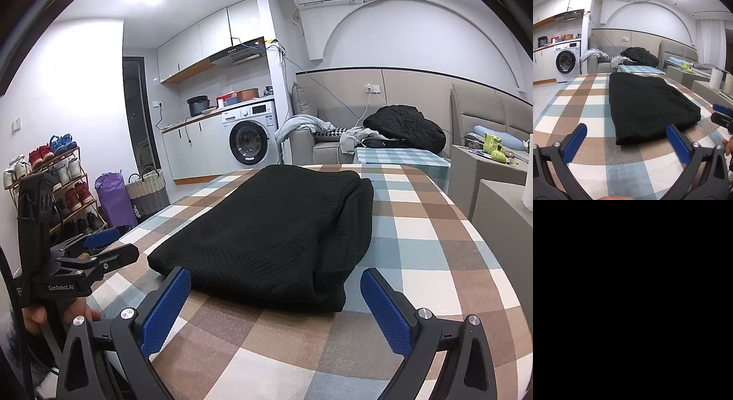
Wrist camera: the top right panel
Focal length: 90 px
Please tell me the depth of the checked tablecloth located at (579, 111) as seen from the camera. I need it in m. 0.253
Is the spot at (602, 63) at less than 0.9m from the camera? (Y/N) N
